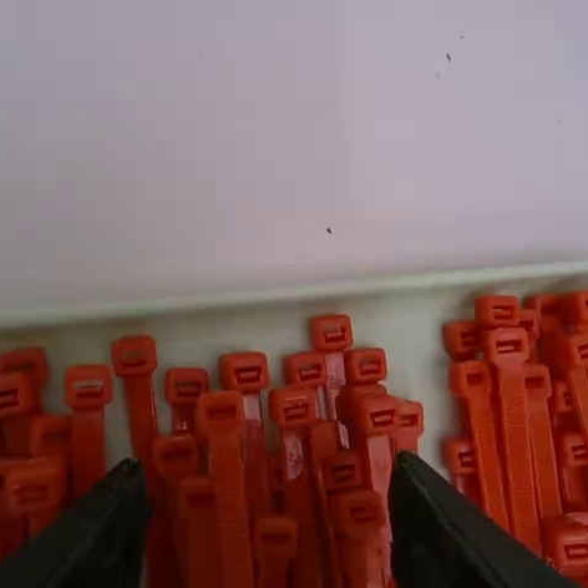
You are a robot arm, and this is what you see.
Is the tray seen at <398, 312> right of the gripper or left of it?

right

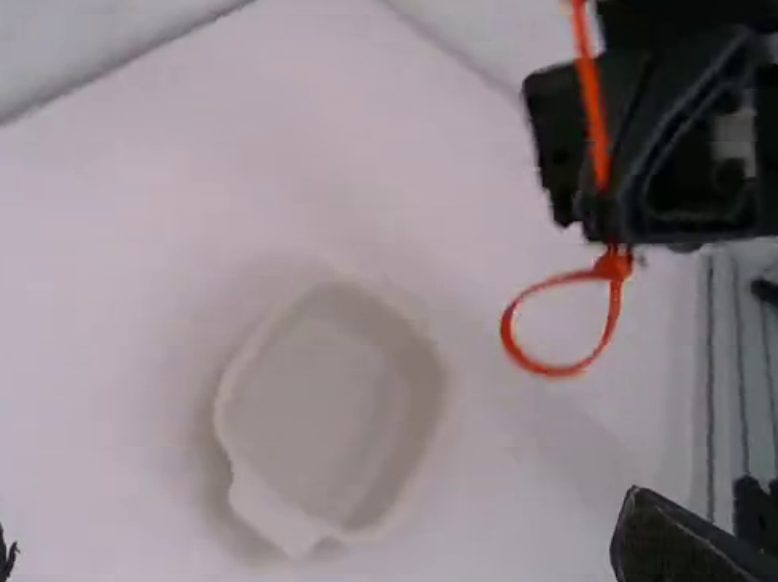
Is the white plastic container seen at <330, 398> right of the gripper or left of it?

right

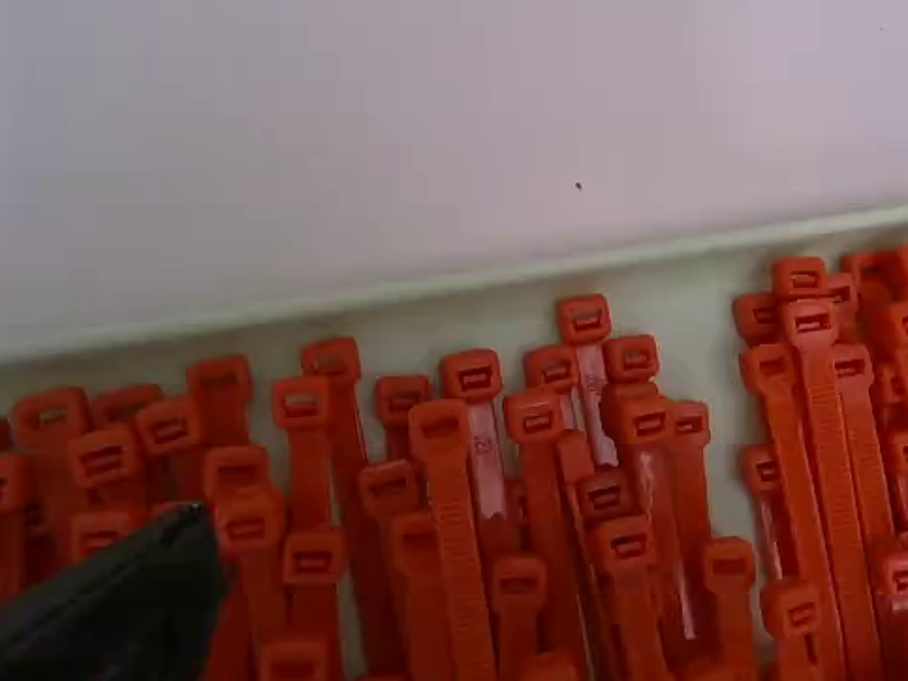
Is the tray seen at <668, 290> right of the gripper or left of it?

right

